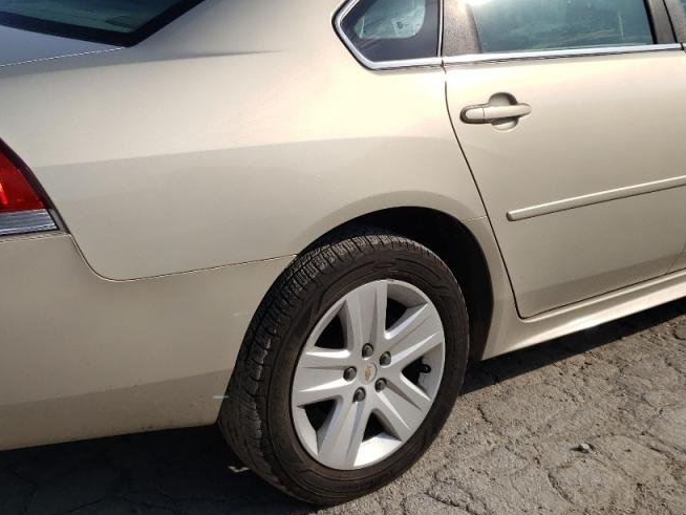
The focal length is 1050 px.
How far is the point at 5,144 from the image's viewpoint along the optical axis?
2113 mm

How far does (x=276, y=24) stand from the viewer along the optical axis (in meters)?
2.50

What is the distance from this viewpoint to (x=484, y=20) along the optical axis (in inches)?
113

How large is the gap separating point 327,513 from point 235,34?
1238 millimetres

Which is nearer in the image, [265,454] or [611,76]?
[265,454]

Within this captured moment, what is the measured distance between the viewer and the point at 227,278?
235cm

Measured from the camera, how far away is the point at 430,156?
264cm

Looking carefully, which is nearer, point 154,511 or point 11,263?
point 11,263

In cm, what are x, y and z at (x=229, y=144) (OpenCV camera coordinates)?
(-25, -25, 231)

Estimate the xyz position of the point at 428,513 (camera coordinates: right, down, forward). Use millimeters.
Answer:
(221, 659, 2728)

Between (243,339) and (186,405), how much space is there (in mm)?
199

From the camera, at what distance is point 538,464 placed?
297 cm

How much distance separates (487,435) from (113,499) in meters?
1.09

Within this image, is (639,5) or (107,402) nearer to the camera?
(107,402)

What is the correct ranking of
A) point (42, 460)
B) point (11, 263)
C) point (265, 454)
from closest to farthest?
point (11, 263)
point (265, 454)
point (42, 460)

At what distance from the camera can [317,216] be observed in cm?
243

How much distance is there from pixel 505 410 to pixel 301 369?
3.27ft

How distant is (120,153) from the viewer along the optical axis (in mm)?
2201

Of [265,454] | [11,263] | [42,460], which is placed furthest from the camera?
[42,460]

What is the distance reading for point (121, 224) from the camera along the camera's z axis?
2.20 metres

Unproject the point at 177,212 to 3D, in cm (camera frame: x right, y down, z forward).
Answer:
(-35, -10, 225)

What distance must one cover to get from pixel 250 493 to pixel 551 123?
1299mm

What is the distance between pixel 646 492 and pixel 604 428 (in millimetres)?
370
